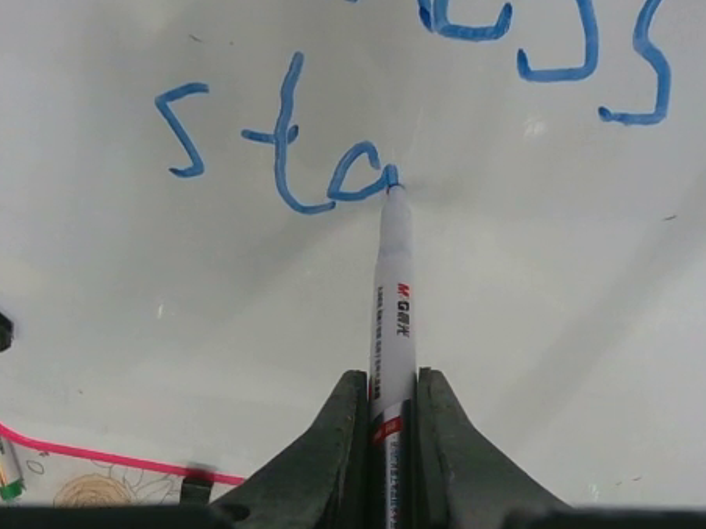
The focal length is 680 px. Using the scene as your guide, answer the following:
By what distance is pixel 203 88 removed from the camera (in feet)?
0.573

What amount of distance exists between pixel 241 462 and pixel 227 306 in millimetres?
104

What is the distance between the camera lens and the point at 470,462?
9.2 centimetres

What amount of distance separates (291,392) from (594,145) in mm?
147

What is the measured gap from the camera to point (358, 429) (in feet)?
0.366

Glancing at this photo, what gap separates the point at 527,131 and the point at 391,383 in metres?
0.082

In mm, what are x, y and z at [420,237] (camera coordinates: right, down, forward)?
(20, -8, 200)

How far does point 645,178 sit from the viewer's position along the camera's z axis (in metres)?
0.177

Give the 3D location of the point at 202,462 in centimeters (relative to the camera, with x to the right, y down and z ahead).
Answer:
(-6.8, 9.0, 30.5)

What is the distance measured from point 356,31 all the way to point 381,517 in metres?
0.110

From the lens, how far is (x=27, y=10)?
166mm

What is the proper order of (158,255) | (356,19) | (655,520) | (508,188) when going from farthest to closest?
(158,255)
(508,188)
(356,19)
(655,520)

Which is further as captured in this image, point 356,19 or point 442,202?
point 442,202

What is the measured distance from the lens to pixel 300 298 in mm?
224

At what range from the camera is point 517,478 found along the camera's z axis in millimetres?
85

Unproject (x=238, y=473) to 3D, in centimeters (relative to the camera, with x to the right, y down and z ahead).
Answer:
(-5.3, 9.7, 31.0)

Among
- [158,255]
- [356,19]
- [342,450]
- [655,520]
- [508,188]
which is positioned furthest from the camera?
[158,255]

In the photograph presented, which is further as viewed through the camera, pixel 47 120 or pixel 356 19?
pixel 47 120

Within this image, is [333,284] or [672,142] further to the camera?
[333,284]

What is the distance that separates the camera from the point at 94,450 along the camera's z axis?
0.307m

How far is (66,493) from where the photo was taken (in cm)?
32.8

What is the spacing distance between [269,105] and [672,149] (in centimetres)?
10.4

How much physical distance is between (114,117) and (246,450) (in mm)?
164
